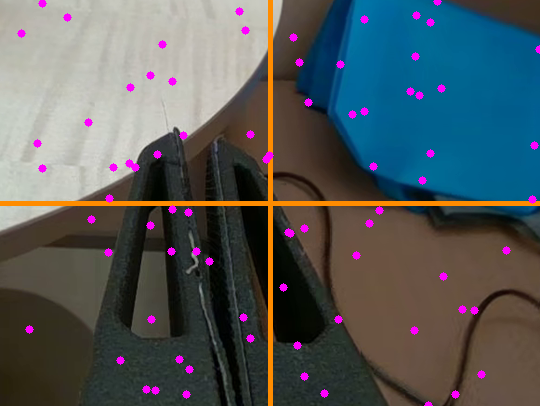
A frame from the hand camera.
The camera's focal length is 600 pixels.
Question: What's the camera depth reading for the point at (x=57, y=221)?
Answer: 0.234 m

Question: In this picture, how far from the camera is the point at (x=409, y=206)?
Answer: 0.735 m

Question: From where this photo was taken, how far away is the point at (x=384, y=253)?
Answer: 0.688 m

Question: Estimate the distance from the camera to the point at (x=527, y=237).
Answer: 0.748 m

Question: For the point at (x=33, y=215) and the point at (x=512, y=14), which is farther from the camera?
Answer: the point at (x=512, y=14)

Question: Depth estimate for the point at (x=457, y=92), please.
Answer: 0.739 m

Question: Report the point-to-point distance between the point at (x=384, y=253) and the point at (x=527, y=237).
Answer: 0.178 m

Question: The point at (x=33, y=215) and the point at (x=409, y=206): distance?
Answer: 0.568 m

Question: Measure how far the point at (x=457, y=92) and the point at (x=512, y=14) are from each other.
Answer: 0.165 m

